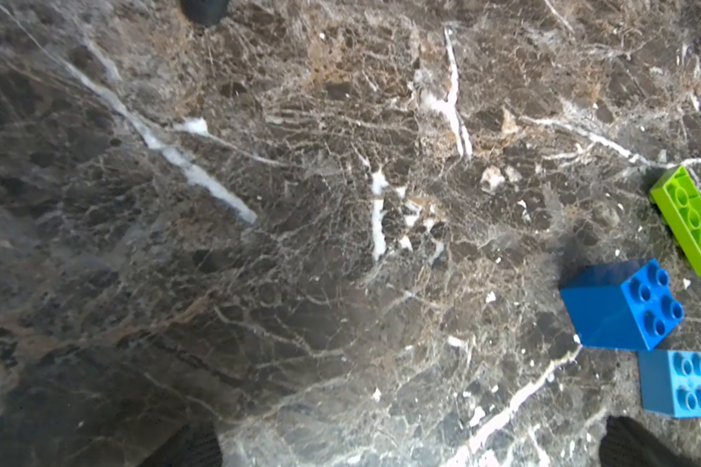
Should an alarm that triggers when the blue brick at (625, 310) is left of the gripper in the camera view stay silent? yes
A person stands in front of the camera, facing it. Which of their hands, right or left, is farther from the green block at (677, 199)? right
